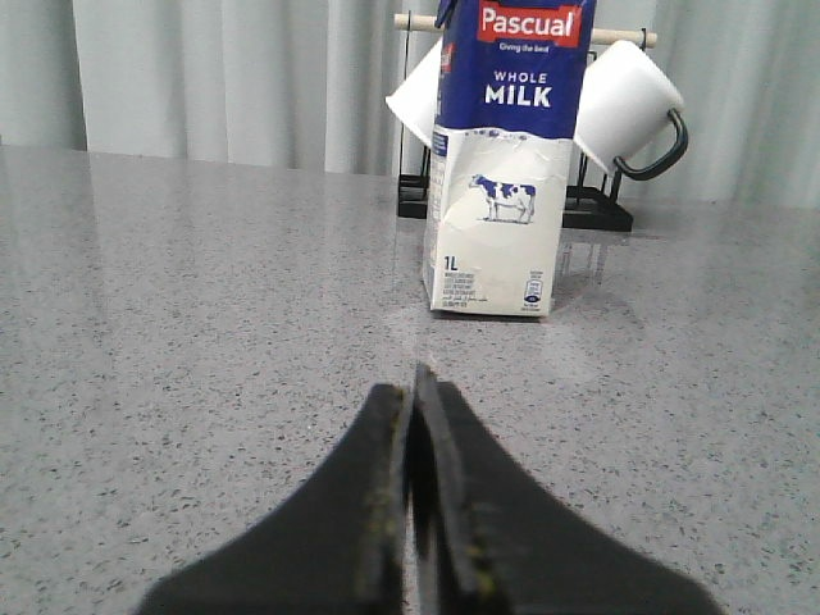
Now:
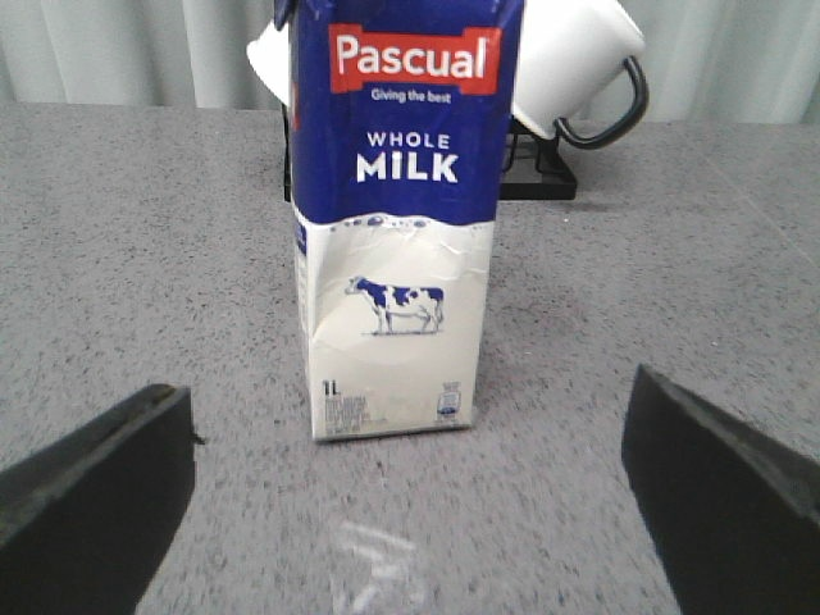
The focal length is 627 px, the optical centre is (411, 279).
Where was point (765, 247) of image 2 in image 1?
[793, 265]
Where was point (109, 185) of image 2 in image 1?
[267, 201]
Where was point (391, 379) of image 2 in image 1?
[493, 261]
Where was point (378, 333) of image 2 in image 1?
[488, 219]
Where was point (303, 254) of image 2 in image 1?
[442, 157]
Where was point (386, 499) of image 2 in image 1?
[486, 344]
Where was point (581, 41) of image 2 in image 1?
[633, 94]
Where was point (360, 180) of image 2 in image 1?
[487, 101]
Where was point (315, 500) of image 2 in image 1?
[435, 339]
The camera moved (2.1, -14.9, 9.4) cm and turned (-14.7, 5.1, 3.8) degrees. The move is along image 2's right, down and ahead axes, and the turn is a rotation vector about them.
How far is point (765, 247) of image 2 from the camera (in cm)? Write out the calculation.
Match in image 1: (793, 265)
Lens distortion: small
With the camera's turn undone = (793, 265) rotated by (14.7, -5.1, -3.8) degrees = (728, 80)
Shift in y = 80 - 247 = -167 px
Pixels from centre = 80 - 279 = -199 px
Depth = (focal length × move down - pixels from centre × move ahead) / shift = (627 × (-14.9) - (-199) × 9.4) / (-167) = (-9342.3 - (-1870.6)) / (-167) = -7471.7 / (-167) = 44.7 cm
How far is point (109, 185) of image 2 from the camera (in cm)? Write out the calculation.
Match in image 1: (267, 201)
Lens distortion: small
With the camera's turn undone = (267, 201) rotated by (14.7, -5.1, -3.8) degrees = (184, 37)
Shift in y = 37 - 185 = -148 px
Pixels from centre = 37 - 279 = -242 px
Depth = (focal length × move down - pixels from centre × move ahead) / shift = (627 × (-14.9) - (-242) × 9.4) / (-148) = (-9342.3 - (-2274.8)) / (-148) = -7067.5 / (-148) = 47.8 cm
